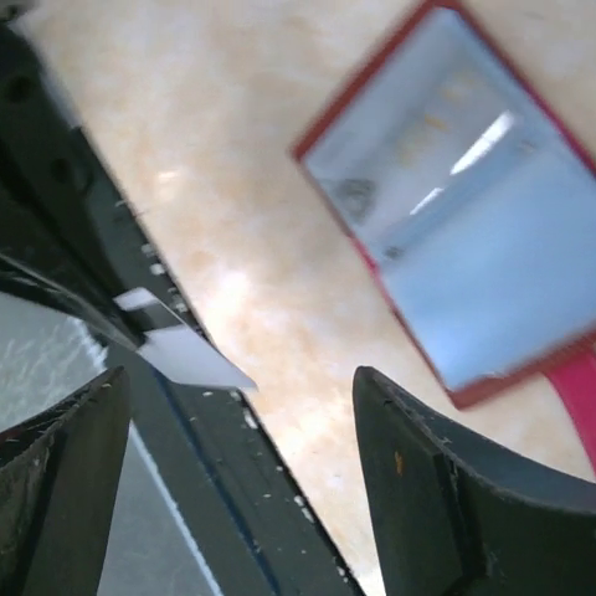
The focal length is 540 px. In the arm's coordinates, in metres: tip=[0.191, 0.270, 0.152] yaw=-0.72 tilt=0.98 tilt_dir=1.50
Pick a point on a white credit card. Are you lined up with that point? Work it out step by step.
White credit card: at (176, 350)
Spot straight below the gripper: (431, 318)
Offset right in the image ≈ -0.059 m
Offset up in the image ≈ -0.008 m
Image right, in the arm's axes = (cos(yaw), sin(yaw)) = (cos(-0.72), sin(-0.72)) = (0.752, -0.659)
Image up, in the arm's axes = (-sin(yaw), cos(yaw)) = (0.659, 0.752)
Move = offset right × image right + offset up × image up = -0.059 × (0.752, -0.659) + (-0.008) × (0.659, 0.752) = (-0.050, 0.033) m
Target = tip + move = (0.191, 0.270) + (-0.050, 0.033) = (0.141, 0.303) m
Length of the move = √((-0.050)² + 0.033²) = 0.060 m
Lined up (within 0.02 m)? 0.060 ≥ 0.02, so no
